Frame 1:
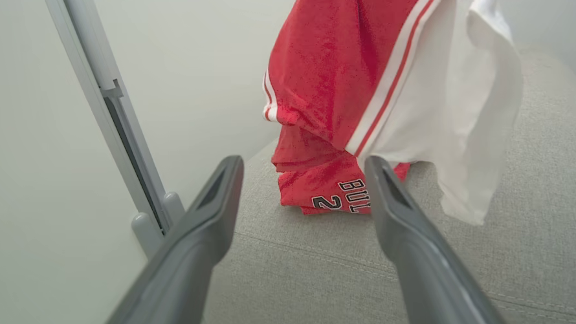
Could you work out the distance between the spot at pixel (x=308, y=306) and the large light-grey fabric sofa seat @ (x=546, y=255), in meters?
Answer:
0.223m
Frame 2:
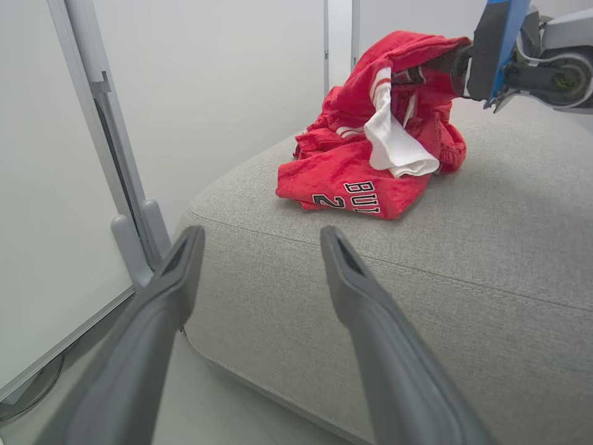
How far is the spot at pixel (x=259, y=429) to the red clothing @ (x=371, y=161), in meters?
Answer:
0.434m
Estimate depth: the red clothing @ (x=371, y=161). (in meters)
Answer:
0.284m
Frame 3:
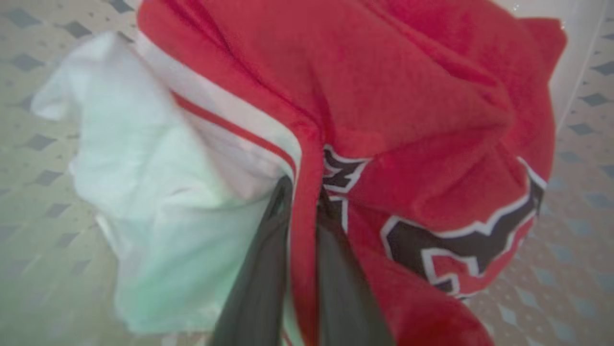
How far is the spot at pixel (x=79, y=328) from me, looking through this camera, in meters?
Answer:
0.071m
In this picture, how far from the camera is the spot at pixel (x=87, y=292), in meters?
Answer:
0.078m
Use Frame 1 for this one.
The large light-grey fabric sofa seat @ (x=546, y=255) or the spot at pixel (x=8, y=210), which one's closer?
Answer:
the large light-grey fabric sofa seat @ (x=546, y=255)
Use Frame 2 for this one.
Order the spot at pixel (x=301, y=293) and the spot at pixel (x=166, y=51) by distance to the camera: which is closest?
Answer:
the spot at pixel (x=301, y=293)
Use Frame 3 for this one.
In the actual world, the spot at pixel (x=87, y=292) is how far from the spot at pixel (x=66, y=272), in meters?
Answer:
0.010m
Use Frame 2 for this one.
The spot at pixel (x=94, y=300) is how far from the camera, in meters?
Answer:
0.559m
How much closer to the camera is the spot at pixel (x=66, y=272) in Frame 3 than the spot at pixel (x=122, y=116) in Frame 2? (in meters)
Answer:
0.462m
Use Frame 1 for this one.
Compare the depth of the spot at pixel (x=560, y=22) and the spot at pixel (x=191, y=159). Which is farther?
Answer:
the spot at pixel (x=560, y=22)
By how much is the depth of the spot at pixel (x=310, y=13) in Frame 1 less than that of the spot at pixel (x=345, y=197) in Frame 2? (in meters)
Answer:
0.078m
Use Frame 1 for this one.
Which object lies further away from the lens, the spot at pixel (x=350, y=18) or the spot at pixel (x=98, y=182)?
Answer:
the spot at pixel (x=98, y=182)
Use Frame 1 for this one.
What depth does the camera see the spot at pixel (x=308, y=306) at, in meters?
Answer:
0.333m
